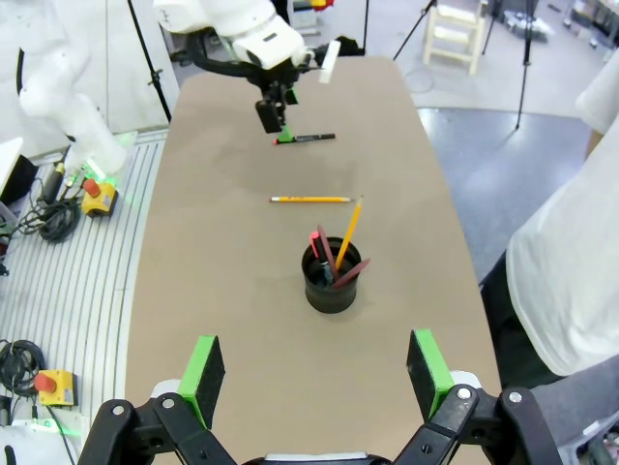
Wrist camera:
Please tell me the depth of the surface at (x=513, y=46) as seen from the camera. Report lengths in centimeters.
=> Roughly 268.1 centimeters.
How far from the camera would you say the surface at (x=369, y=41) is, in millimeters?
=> About 2609 millimeters from the camera.
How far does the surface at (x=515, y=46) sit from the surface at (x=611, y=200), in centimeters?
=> Around 339.0 centimeters.
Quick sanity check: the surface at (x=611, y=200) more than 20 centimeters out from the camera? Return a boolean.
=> true
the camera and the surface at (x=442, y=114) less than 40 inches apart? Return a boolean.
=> false
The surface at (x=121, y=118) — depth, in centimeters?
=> Roughly 187.4 centimeters from the viewpoint.
